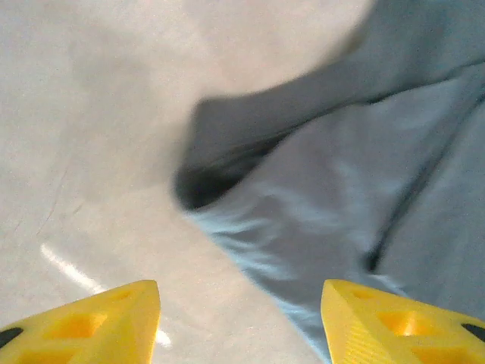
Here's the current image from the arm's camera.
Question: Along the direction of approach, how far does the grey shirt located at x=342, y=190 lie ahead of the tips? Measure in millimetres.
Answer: Approximately 107 mm

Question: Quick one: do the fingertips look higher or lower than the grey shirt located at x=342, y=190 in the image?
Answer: Lower

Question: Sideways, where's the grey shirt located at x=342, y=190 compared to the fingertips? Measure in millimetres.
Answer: 69 mm to the right

